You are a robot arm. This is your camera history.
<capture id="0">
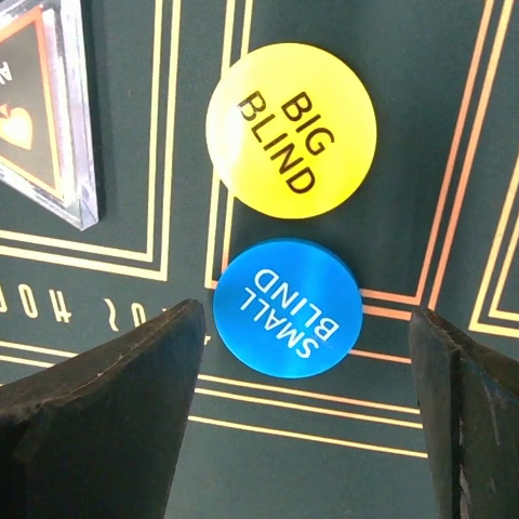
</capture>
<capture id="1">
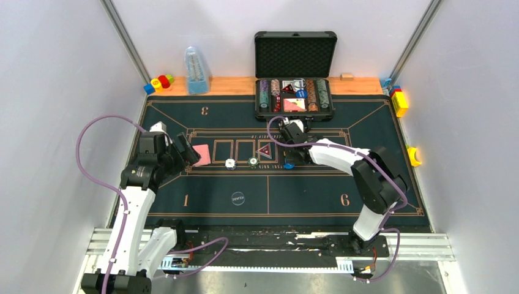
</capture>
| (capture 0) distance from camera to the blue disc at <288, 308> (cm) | 15.3 |
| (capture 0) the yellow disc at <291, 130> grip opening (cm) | 5.0 |
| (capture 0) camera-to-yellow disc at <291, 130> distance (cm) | 13.5 |
